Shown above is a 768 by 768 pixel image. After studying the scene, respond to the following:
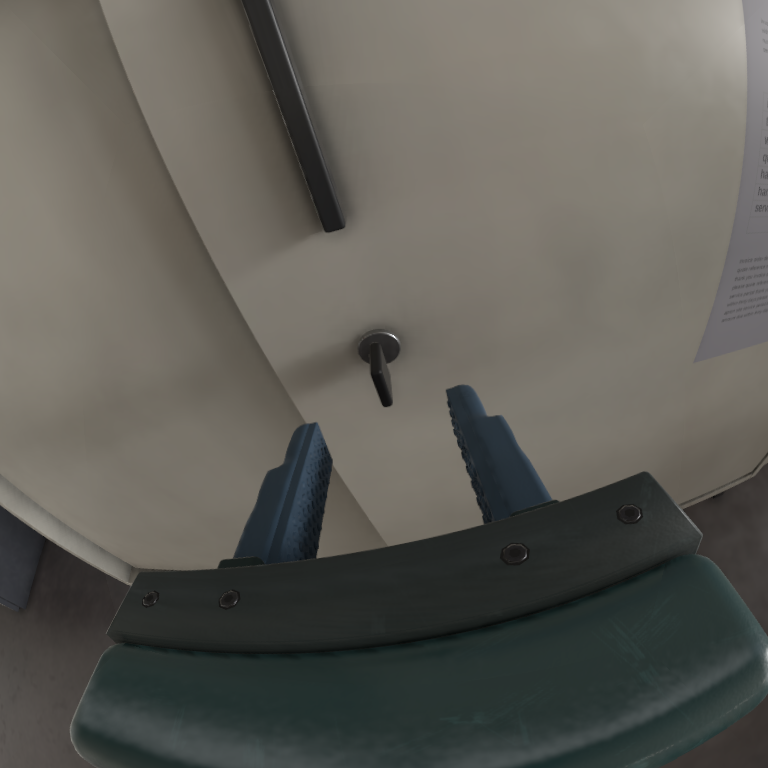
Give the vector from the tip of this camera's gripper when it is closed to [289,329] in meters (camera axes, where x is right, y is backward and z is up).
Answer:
(-0.052, -0.049, 0.046)

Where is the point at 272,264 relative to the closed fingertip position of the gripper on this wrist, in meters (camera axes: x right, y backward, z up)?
(-0.055, -0.022, 0.075)

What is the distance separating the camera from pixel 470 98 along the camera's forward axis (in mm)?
123

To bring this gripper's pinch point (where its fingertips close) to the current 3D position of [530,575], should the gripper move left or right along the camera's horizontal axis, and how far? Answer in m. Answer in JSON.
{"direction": "right", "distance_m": 0.021}

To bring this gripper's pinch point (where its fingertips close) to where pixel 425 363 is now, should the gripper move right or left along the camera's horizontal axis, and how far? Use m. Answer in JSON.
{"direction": "right", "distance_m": 0.023}

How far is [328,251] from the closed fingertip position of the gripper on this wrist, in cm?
8.6

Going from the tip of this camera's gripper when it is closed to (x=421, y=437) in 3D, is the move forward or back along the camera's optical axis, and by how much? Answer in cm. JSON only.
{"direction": "forward", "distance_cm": 12.2}

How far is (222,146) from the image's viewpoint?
130mm

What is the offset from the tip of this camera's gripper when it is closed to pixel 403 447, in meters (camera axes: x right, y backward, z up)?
(0.013, -0.130, -0.030)

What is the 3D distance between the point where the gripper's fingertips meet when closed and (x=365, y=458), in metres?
0.144

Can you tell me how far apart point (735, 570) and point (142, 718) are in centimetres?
84.1

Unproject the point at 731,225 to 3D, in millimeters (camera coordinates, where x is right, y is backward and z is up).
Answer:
(216, -154, 99)

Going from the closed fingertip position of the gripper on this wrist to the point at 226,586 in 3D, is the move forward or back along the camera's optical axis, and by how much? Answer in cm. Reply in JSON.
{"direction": "back", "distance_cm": 9.0}

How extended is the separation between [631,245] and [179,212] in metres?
0.248

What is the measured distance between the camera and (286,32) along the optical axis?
3.91 inches

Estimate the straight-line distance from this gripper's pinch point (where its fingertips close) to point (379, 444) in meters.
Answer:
0.128

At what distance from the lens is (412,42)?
106mm

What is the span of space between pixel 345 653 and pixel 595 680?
3.4 cm

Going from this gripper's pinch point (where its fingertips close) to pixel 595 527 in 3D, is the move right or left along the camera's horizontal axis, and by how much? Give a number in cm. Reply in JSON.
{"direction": "right", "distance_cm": 3.3}

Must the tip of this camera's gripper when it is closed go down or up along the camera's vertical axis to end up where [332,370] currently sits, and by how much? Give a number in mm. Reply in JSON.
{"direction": "up", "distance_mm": 25}
